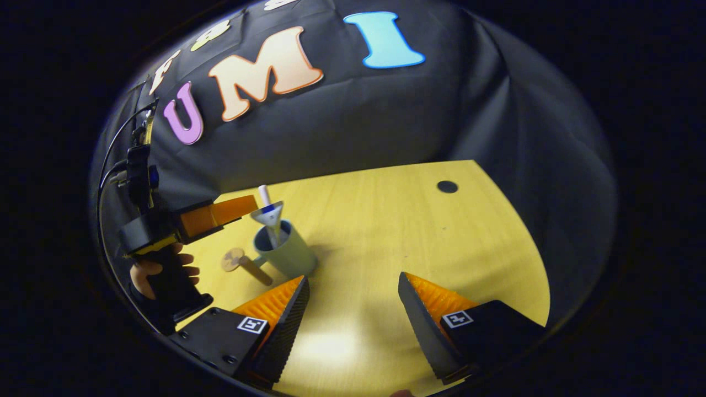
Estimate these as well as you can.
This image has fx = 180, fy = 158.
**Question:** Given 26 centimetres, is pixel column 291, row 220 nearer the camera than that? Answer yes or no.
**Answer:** No.

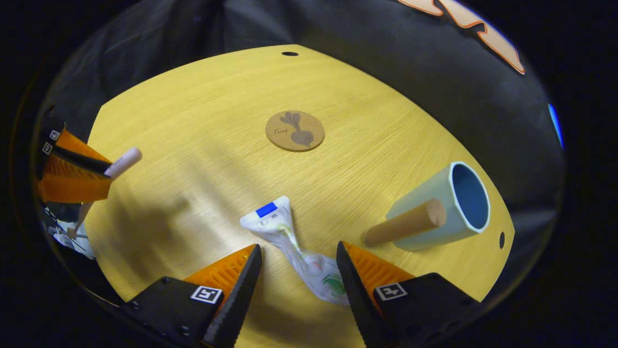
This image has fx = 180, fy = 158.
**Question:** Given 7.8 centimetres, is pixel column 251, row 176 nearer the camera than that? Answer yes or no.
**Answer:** No.

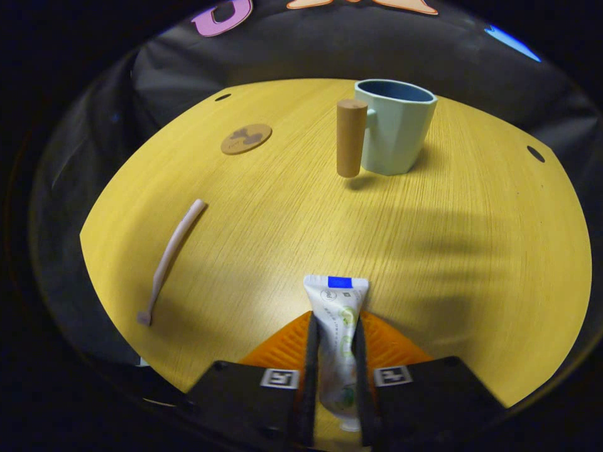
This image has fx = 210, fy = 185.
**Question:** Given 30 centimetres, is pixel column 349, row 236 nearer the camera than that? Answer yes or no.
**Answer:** Yes.

